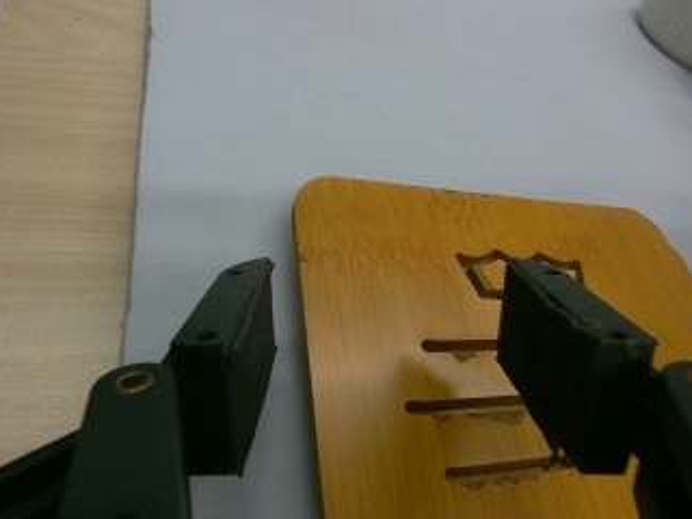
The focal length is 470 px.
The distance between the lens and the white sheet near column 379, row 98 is 0.187 m.
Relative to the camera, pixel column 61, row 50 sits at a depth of 0.177 m.
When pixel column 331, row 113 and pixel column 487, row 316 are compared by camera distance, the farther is pixel column 331, row 113.
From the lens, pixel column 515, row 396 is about 0.121 m away.
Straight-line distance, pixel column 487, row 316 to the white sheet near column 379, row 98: 0.101 m.
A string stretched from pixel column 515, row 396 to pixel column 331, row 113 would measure 0.115 m.
